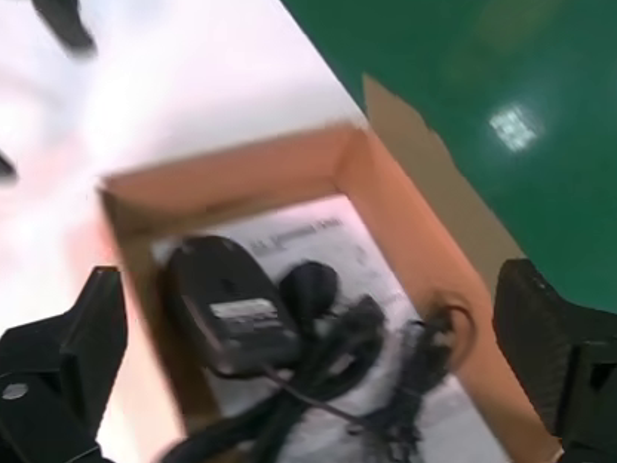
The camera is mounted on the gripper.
Tell me the distance from the viewpoint to the surface at (x=453, y=245).
approximately 40.5 cm
Find the depth of the surface at (x=332, y=281).
approximately 38.6 cm
What's the depth of the surface at (x=232, y=168) in this frame?
approximately 39.6 cm
Which one is closer up, the surface at (x=137, y=264) or the surface at (x=358, y=242)?
the surface at (x=137, y=264)
